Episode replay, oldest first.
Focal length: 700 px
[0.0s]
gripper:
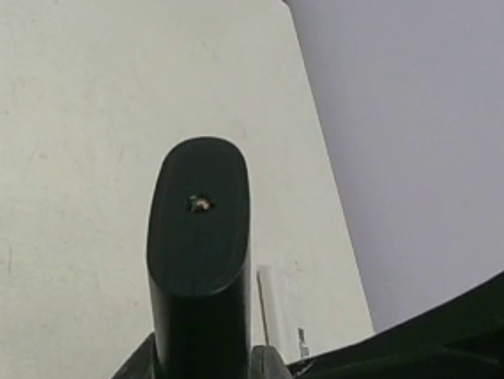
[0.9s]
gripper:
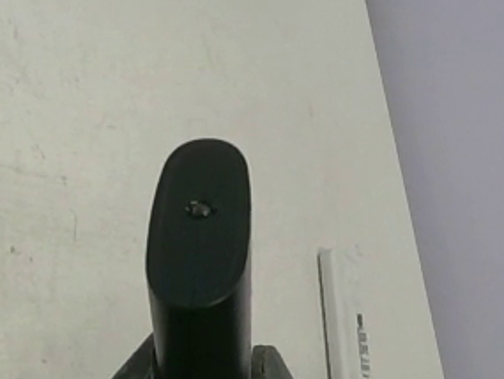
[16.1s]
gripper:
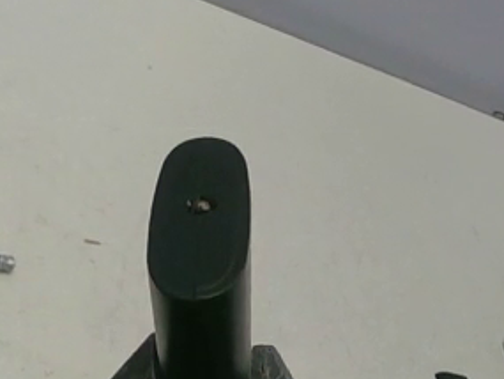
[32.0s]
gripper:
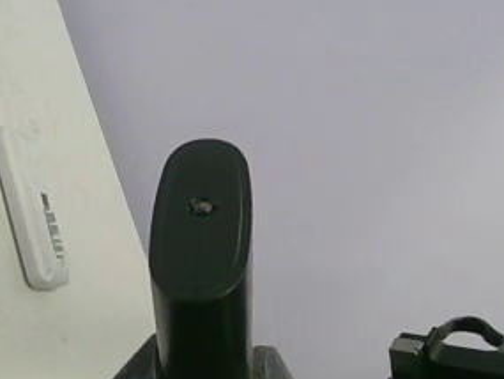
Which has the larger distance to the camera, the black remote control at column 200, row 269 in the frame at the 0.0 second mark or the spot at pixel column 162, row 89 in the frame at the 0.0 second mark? The spot at pixel column 162, row 89 in the frame at the 0.0 second mark, I'd say.
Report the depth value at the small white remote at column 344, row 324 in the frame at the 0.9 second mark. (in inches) 22.6 in or so.
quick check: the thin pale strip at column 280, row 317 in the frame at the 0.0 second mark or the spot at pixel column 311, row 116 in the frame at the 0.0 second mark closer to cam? Pretty sure it's the thin pale strip at column 280, row 317 in the frame at the 0.0 second mark.
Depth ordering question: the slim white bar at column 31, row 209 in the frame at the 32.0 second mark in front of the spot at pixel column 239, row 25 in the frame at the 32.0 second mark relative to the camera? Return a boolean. True
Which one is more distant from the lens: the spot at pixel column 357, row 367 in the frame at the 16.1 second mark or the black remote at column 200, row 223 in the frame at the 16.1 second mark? The spot at pixel column 357, row 367 in the frame at the 16.1 second mark is further.
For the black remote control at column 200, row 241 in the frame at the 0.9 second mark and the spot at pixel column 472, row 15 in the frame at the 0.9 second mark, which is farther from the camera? Farther: the spot at pixel column 472, row 15 in the frame at the 0.9 second mark
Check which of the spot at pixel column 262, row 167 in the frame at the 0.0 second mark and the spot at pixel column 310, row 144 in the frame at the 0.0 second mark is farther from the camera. I think the spot at pixel column 310, row 144 in the frame at the 0.0 second mark.
